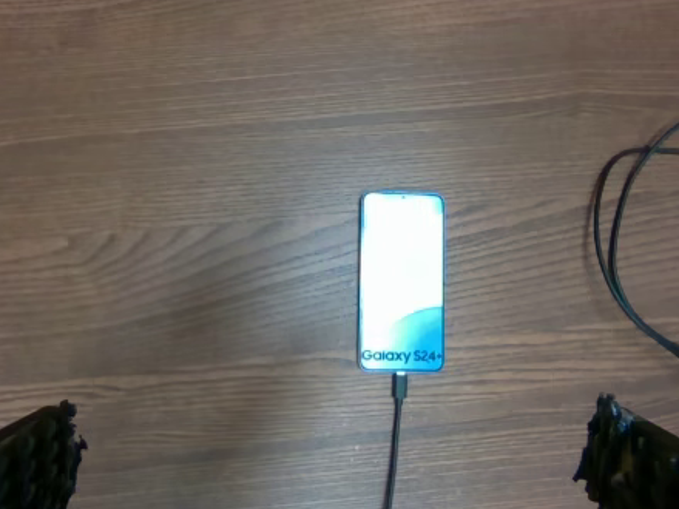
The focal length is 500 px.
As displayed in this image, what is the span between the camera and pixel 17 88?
17.11 inches

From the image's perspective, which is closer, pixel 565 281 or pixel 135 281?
pixel 135 281

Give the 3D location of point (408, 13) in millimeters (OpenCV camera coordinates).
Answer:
(65, -231, 484)

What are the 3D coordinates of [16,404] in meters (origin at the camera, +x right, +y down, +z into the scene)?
(-0.272, 0.127, 0.406)

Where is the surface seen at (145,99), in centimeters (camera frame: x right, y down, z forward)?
(-17.6, -14.1, 44.7)

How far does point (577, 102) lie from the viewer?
1.620 feet

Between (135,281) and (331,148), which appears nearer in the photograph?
(135,281)

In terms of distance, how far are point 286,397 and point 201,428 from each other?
7.7 cm

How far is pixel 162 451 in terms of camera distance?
416 millimetres

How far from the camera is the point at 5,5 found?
44.1cm

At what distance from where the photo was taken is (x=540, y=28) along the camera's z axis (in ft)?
1.634

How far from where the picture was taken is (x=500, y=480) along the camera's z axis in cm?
44.7

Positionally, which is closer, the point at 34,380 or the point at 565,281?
the point at 34,380

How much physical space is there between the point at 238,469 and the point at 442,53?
42.3cm

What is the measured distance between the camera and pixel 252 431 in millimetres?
426

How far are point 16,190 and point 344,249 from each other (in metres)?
0.294

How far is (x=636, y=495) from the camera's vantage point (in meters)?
0.082

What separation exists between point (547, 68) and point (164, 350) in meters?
0.445

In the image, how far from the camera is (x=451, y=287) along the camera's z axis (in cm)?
46.0

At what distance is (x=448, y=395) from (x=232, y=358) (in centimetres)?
19.4

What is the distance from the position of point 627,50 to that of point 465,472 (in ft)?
1.427
